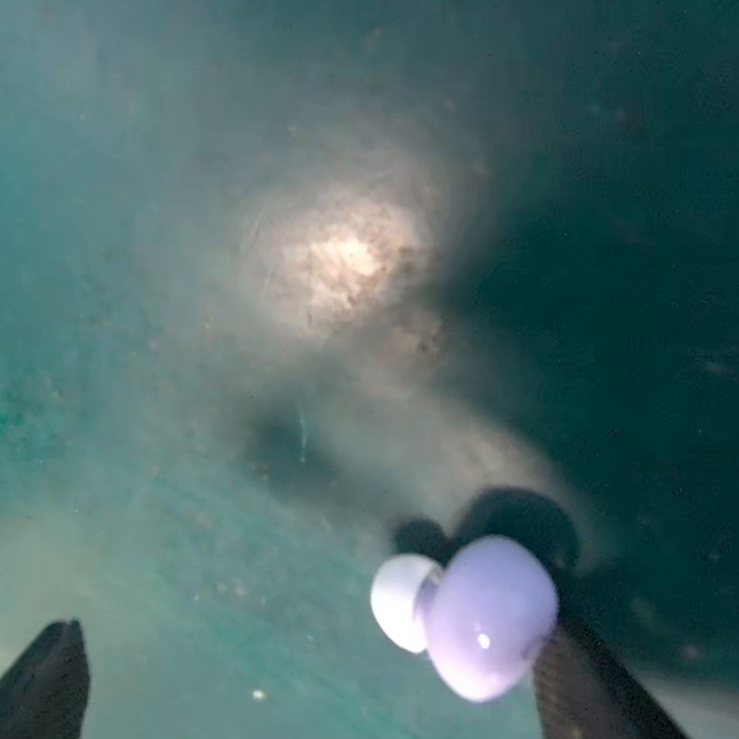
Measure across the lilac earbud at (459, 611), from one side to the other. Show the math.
Actual size ~ 2.1 cm
Edge pixels: (426, 652), (516, 543)
Size in the image = sqrt((516 - 426)**2 + (652 - 543)**2) = 141 px
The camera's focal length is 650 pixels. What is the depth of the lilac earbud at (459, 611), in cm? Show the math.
Distance = focal length * actual size / size in the image = 650 * 2.1 / 141 = 9.7 cm
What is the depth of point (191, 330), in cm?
11.2
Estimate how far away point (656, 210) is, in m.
0.073
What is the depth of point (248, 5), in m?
0.088
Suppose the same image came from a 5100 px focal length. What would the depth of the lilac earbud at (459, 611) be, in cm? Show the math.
Distance = focal length * actual size / size in the image = 5100 * 2.1 / 141 = 76.0 cm
